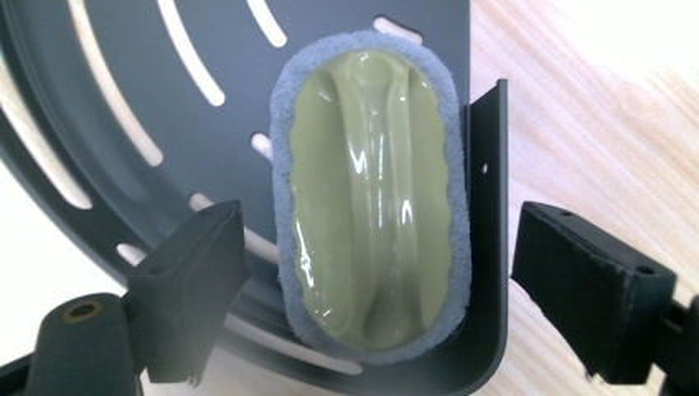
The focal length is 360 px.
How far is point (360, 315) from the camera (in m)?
0.127
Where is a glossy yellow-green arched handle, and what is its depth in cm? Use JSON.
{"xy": [370, 172], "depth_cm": 12.4}
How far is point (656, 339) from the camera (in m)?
0.065
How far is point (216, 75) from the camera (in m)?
0.170
